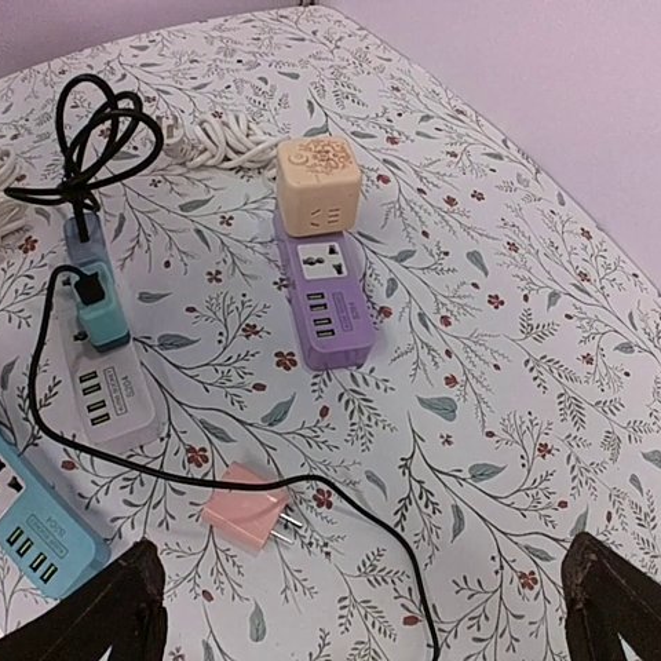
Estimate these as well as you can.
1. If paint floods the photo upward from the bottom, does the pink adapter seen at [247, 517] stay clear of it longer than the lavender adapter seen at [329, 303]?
No
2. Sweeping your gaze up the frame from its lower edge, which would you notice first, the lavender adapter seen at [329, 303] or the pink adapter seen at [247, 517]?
The pink adapter
